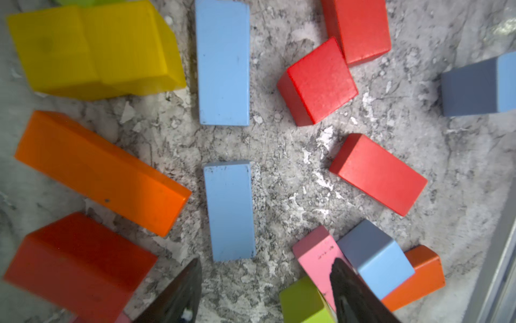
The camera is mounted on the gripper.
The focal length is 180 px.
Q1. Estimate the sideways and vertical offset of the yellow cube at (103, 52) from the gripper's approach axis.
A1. Shift 69 mm left and 93 mm up.

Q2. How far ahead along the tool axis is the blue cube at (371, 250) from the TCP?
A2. Around 16 mm forward.

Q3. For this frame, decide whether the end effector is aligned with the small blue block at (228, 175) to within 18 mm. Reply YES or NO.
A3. NO

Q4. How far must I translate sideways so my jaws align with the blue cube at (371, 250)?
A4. Maybe 68 mm right.

